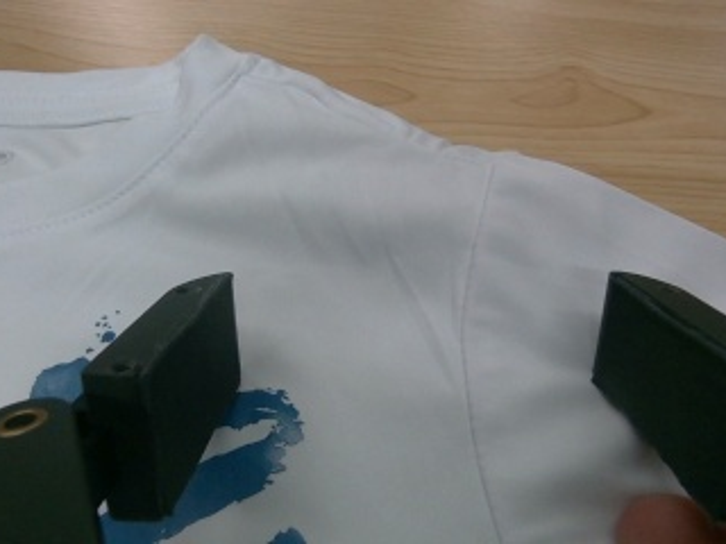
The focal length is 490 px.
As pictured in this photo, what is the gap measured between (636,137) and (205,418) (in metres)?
0.13

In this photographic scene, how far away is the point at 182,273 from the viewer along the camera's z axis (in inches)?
4.08

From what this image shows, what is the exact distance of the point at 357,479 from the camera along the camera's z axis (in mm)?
81

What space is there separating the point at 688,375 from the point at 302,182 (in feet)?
0.30

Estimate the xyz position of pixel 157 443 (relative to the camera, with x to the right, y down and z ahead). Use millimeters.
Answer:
(-26, 22, 64)

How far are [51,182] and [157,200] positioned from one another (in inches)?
1.23

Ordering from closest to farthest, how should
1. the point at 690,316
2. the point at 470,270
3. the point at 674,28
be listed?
1. the point at 690,316
2. the point at 470,270
3. the point at 674,28

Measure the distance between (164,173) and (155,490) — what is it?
9.1cm

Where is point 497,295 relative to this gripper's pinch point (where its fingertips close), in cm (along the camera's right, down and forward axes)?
(1.4, -0.2, -1.8)

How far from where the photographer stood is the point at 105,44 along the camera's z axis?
0.533 feet

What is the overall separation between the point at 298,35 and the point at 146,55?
0.05m

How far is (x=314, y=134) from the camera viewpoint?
0.14 m

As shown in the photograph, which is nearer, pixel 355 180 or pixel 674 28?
pixel 355 180

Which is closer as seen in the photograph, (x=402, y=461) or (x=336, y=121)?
(x=402, y=461)

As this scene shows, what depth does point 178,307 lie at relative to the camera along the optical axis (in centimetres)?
7.8

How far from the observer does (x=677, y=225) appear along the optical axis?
10.3 cm

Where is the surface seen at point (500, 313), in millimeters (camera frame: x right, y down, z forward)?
(26, 8, 93)

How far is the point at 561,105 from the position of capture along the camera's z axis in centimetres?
14.1

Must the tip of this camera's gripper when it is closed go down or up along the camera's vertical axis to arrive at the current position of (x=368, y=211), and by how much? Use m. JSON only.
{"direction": "up", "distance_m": 0.019}

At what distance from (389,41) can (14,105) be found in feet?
0.38

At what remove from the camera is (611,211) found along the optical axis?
103 mm

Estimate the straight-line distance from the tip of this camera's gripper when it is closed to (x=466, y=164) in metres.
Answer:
0.03

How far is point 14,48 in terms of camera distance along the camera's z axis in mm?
163

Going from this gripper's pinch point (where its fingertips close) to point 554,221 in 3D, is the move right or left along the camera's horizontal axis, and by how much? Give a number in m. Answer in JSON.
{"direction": "right", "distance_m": 0.028}

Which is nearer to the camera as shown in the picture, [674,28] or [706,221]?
[706,221]

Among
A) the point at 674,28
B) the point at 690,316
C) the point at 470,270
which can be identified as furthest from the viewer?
the point at 674,28

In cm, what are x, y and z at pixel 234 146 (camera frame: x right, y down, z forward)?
(-3.4, -3.4, 13.4)
